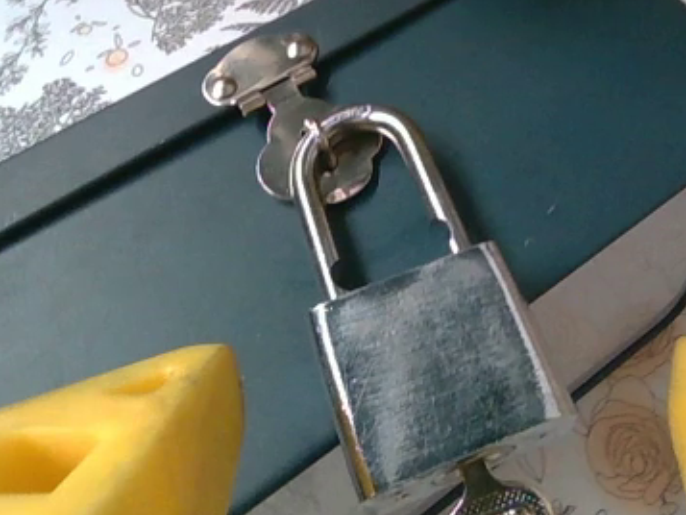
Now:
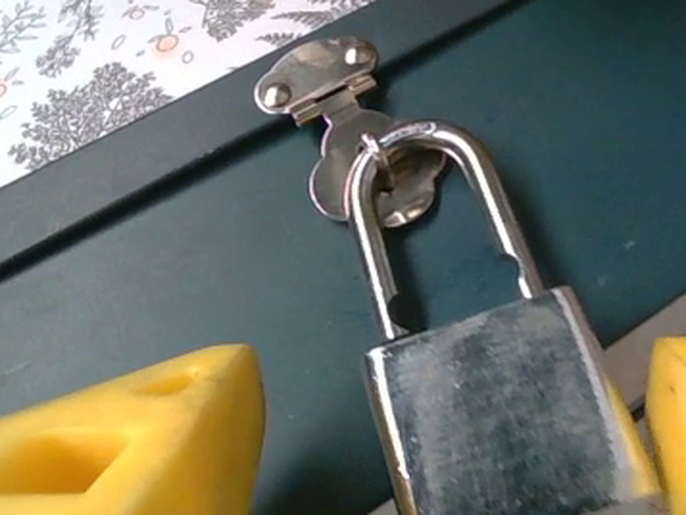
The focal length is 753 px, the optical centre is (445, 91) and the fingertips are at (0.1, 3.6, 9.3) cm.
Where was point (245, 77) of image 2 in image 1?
[192, 74]
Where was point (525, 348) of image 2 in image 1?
[453, 296]
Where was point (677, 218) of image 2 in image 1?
[592, 183]
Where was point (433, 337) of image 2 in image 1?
[371, 290]
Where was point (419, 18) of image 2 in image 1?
[357, 13]
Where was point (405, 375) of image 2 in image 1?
[345, 325]
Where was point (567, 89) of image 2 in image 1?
[493, 72]
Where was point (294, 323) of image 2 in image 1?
[246, 294]
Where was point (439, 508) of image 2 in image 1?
[378, 437]
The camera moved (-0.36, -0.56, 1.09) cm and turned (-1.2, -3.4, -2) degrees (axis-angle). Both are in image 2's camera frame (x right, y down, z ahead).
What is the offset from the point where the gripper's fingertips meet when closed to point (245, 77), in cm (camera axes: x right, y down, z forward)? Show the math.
Match in image 1: (192, 74)
Lens distortion: small
With the camera's turn undone = (192, 74) rotated by (1.2, 3.4, 2) degrees = (242, 51)
Disparity in y = 51 − 77 = -26 px
Pixels from centre = 51 − 91 = -40 px
Depth = (focal length × move down − pixels from centre × move ahead) ÷ disparity = (753 × (-0.56) − (-40) × 1.09) ÷ (-26) = (-421.68 − (-43.6)) ÷ (-26) = -378.08 ÷ (-26) = 14.5 cm
Right of the camera = (x − centre x) × depth ÷ focal length = (245 − 445) × 14.5 ÷ 753 = -3.9 cm
Down from the camera = (y − centre y) × depth ÷ focal length = (77 − 91) × 14.5 ÷ 753 = -0.3 cm
Offset = (right, down, depth) − fingertips = (-3.9, -0.3, 14.5) − (0.1, 3.6, 9.3) = (-4.0, -3.9, 5.2) cm
Between the fingers? no
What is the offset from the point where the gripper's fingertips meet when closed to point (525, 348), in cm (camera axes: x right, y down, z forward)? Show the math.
Match in image 1: (453, 296)
Lens distortion: small
With the camera's turn undone = (453, 296) rotated by (1.2, 3.4, 2) degrees = (491, 280)
Disparity in y = 280 − 348 = -68 px
Pixels from centre = 280 − 91 = 189 px
Depth = (focal length × move down − pixels from centre × move ahead) ÷ disparity = (753 × (-0.56) − 189 × 1.09) ÷ (-68) = (-421.68 − 206.01) ÷ (-68) = -627.69 ÷ (-68) = 9.2 cm
Right of the camera = (x − centre x) × depth ÷ focal length = (525 − 445) × 9.2 ÷ 753 = 1.0 cm
Down from the camera = (y − centre y) × depth ÷ focal length = (348 − 91) × 9.2 ÷ 753 = 3.1 cm
Offset = (right, down, depth) − fingertips = (1.0, 3.1, 9.2) − (0.1, 3.6, 9.3) = (0.9, -0.5, -0.1) cm
Between the fingers? yes
